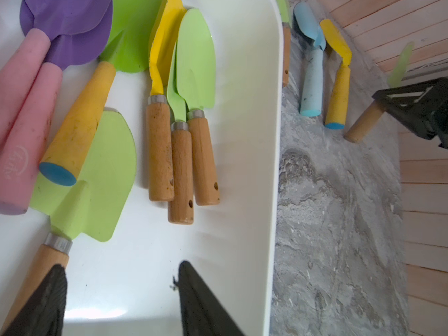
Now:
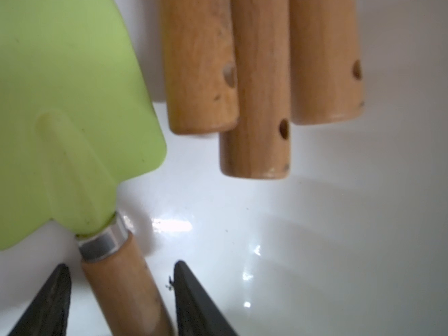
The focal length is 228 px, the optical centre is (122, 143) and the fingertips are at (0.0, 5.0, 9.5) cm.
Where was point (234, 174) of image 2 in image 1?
[173, 220]
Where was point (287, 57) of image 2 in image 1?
[192, 177]
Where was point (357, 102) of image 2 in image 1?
[217, 198]
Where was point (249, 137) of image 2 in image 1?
[178, 204]
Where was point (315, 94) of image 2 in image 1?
[202, 193]
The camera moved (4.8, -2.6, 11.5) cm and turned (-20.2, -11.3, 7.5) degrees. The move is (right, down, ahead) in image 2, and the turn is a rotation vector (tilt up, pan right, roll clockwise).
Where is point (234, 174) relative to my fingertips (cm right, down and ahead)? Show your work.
Same point in image 1: (173, 220)
Lens distortion: small, but non-square pixels can throw off triangulation
Estimated depth ~ 8.4 cm
Right of the camera = (x - centre x) * depth / focal length = (234 - 122) * 8.4 / 228 = 4.1 cm
Down from the camera = (y - centre y) * depth / focal length = (174 - 143) * 8.4 / 228 = 1.1 cm
From the fingertips = (right, down, depth) - fingertips = (4.1, 1.1, 8.4) - (0.0, 5.0, 9.5) = (4.1, -3.9, -1.1) cm
Between the fingers? no
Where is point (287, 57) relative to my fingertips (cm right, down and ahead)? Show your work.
Same point in image 1: (192, 177)
Lens distortion: small
Without the rotation = (192, 177) rotated by (20.2, 11.3, -7.5) degrees = (246, 81)
Disparity in x = 246 - 287 = -41 px
Pixels from centre = 246 - 122 = 124 px
Depth = (focal length * move right - pixels from centre * move ahead) / disparity = (228 * 4.8 - 124 * 11.5) / (-41) = (1094.4 - 1426) / (-41) = -331.6 / (-41) = 8.1 cm
Right of the camera ~ 6.0 cm
Down from the camera ~ -2.9 cm
From the fingertips = (right, down, depth) - fingertips = (6.0, -2.9, 8.1) - (0.0, 5.0, 9.5) = (6.0, -7.9, -1.4) cm
Between the fingers? no
